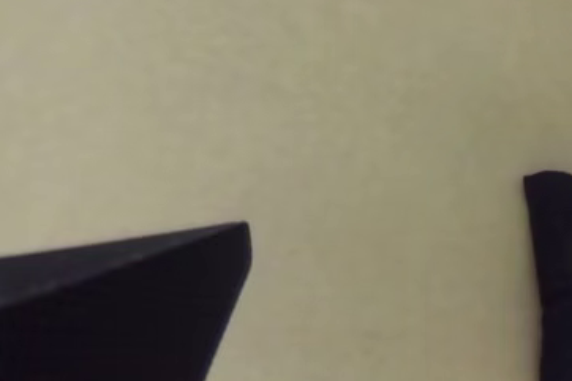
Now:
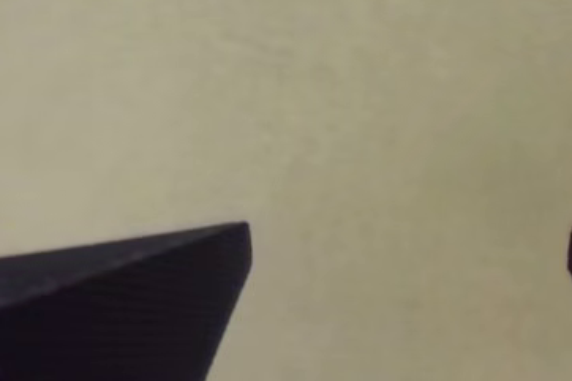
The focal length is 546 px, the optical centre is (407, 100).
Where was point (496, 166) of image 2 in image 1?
[466, 176]
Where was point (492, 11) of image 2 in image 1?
[459, 8]
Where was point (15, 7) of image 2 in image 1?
out of view
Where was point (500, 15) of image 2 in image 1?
[468, 11]
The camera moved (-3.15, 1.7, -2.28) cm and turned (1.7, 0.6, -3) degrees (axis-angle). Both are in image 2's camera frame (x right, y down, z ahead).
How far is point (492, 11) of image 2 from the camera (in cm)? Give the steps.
Same point in image 1: (459, 8)
Lens distortion: small
With the camera's turn undone = (459, 8) rotated by (-1.7, -0.6, 3) degrees = (457, 27)
Parallax in x = 457 - 492 = -35 px
Pixels from centre = 457 - 407 = 50 px
Depth = (focal length × move right - pixels from centre × move ahead) / parallax = (546 × (-3.15) - 50 × (-2.28)) / (-35) = (-1719.9 - (-114)) / (-35) = -1605.9 / (-35) = 45.9 cm
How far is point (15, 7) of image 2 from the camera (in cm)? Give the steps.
Same point in image 1: out of view, so can't triangulate
Estimated depth ≈ 34.6 cm
